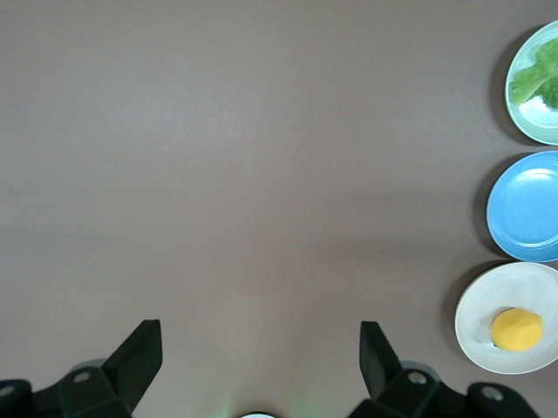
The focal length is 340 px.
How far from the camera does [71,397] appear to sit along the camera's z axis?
0.310ft

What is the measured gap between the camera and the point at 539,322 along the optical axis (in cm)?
59.4

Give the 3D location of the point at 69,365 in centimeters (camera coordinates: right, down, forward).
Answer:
(-44.3, 31.8, 69.7)

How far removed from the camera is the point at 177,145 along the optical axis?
23.93 inches

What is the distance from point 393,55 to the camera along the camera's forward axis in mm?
568

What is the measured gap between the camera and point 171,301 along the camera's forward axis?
2.179ft

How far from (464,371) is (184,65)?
2.585ft

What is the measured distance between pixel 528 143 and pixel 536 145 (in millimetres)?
15

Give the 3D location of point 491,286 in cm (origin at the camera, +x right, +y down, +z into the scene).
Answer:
(39.0, 13.7, 62.4)

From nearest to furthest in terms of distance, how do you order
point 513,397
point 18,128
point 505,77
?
point 513,397
point 505,77
point 18,128

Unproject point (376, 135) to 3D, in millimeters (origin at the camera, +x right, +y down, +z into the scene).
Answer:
(166, -136, 593)

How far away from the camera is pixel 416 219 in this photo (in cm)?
61.8

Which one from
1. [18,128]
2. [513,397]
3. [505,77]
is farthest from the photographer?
[18,128]

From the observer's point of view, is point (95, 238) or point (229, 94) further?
point (95, 238)

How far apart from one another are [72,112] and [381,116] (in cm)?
55.0

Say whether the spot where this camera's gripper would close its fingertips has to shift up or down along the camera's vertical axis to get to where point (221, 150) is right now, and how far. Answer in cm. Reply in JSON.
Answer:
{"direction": "up", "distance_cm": 17.5}

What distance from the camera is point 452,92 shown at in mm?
576

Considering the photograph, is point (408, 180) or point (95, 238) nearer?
point (408, 180)

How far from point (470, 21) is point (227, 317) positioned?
26.83 inches

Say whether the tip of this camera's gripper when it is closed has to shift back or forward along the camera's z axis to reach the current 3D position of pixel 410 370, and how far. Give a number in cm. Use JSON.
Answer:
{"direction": "back", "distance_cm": 5.5}

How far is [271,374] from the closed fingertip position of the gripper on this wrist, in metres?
0.586

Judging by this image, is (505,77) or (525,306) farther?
(525,306)

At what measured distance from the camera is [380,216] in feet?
2.030

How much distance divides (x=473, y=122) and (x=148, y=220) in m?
0.612

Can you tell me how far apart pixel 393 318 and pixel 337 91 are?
1.435 ft

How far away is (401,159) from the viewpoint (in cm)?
59.9

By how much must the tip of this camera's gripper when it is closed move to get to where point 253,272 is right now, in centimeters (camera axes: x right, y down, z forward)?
(-4.4, 5.1, 48.3)
